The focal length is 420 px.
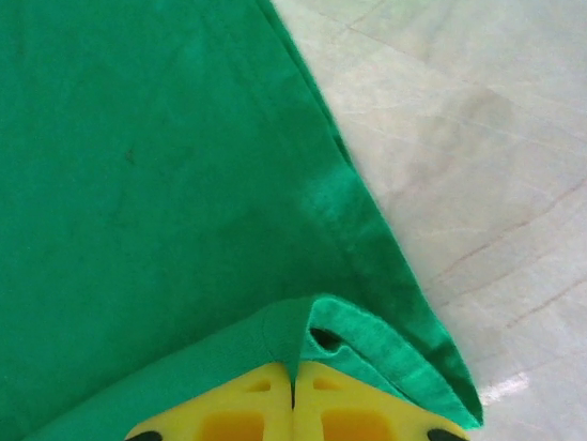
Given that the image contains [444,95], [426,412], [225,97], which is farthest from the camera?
[225,97]

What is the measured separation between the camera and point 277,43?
151 millimetres

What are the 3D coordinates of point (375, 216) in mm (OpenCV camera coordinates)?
(29, -1, 149)

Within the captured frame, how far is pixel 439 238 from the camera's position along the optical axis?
0.472ft

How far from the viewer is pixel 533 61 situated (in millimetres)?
126

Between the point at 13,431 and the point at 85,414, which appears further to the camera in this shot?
the point at 13,431

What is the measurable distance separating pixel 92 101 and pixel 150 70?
0.113 ft

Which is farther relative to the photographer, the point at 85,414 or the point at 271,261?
the point at 85,414

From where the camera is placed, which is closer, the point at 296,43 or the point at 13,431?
the point at 296,43

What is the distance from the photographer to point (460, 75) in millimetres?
133

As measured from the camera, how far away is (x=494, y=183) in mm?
135

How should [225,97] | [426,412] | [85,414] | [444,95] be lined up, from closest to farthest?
[426,412] → [444,95] → [225,97] → [85,414]

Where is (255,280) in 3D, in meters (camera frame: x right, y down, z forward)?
(-0.016, 0.025, 0.171)

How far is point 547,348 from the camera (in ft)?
0.45

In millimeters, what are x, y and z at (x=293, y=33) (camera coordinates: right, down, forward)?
(0, -66, 148)

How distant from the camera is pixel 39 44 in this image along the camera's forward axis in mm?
189

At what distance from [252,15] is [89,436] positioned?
0.20m

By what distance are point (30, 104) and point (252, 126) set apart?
11.9 cm

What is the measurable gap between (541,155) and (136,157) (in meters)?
0.15

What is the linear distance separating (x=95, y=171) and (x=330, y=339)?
13.2cm

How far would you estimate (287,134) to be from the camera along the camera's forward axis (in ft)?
0.51

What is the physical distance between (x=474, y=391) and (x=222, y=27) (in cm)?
16.0

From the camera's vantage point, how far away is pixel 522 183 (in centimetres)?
13.2
